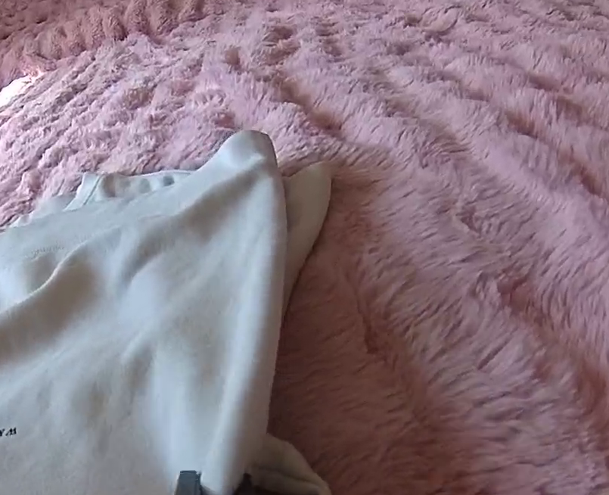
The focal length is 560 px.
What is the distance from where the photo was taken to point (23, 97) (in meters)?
1.103

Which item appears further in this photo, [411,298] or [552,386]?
[411,298]

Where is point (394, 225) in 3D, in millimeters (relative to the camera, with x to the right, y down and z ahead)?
(46, -12, 287)

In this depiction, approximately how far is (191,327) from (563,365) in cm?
13.3

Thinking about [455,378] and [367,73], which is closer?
[455,378]

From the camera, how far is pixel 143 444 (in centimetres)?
15.5

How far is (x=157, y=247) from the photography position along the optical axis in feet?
0.797

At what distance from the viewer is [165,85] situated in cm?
71.3

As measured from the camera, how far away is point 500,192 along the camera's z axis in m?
0.291

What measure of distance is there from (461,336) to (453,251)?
5.7 cm

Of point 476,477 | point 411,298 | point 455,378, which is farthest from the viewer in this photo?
point 411,298

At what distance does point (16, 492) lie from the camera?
150 millimetres

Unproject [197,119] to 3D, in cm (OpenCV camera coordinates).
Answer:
(-9.6, -12.1, 51.7)

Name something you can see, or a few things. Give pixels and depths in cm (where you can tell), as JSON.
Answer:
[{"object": "white T-shirt", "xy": [41, 365]}, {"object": "pink fluffy bedspread", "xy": [562, 238], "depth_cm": 24.6}]

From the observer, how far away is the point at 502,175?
304 mm

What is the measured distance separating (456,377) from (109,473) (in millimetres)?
122

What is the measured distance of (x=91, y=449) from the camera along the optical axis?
0.159m

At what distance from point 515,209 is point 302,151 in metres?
0.163
